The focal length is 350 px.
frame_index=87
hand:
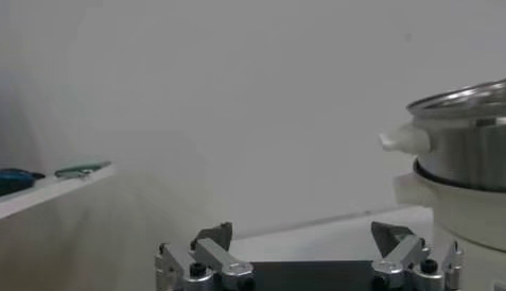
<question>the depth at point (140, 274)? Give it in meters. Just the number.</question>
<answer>0.800</answer>
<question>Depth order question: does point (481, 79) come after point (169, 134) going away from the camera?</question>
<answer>No</answer>
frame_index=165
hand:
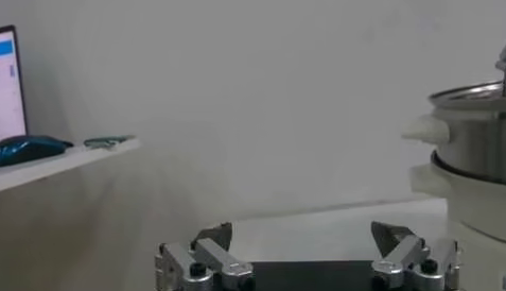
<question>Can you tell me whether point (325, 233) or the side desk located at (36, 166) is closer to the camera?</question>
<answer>side desk located at (36, 166)</answer>
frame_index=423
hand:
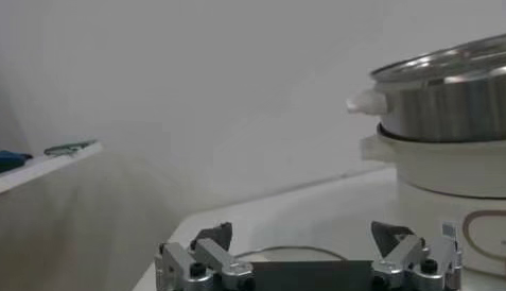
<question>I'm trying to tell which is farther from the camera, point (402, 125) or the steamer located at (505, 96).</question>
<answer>point (402, 125)</answer>
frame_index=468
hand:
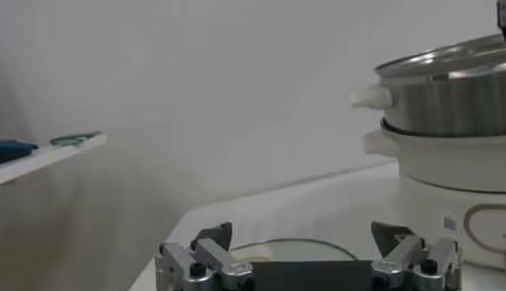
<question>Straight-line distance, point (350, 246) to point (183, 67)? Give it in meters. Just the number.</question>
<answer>0.501</answer>
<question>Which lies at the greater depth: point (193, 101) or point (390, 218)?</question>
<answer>point (193, 101)</answer>
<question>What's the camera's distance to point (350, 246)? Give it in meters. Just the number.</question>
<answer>0.456</answer>
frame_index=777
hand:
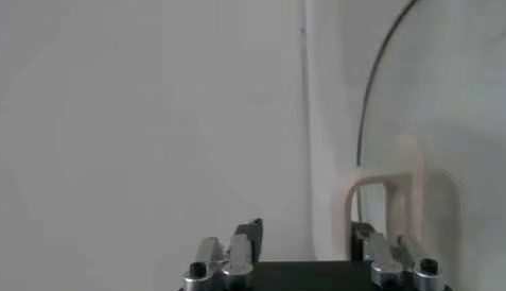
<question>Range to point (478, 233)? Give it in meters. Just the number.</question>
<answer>0.169</answer>
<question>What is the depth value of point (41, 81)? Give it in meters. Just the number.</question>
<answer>0.543</answer>
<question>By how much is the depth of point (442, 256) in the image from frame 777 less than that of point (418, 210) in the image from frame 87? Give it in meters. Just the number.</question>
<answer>0.426</answer>
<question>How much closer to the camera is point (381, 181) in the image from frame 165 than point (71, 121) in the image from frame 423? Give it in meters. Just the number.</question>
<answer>0.121</answer>
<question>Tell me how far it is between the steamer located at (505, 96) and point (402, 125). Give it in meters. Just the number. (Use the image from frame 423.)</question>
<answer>0.113</answer>
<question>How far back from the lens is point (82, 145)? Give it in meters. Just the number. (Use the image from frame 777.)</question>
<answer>0.564</answer>
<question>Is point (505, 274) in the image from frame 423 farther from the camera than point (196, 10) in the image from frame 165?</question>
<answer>No</answer>
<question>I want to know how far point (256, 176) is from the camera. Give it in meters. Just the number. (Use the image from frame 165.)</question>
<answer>0.745</answer>
